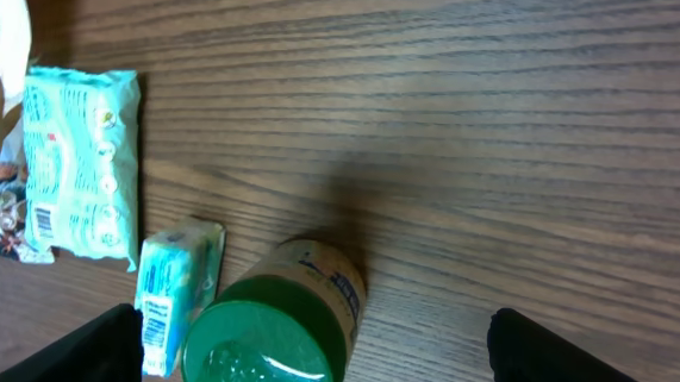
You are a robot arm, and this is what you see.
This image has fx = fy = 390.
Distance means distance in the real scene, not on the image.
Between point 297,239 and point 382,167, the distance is seven centimetres.
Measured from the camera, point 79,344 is seven centimetres away.
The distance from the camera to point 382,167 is twenty-one centimetres.
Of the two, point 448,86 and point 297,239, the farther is point 297,239.
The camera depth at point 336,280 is nineteen centimetres.
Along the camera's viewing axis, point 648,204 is nineteen centimetres out.
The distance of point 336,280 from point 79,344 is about thirteen centimetres.
